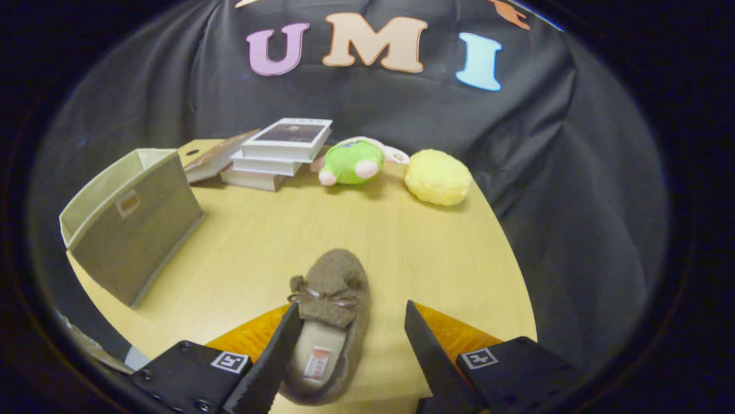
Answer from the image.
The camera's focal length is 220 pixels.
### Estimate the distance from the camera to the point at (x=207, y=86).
67.0 cm

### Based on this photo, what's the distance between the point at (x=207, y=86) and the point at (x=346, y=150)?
93.2 cm

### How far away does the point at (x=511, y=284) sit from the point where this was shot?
30.8 cm

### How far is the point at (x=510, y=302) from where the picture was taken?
27.7 cm

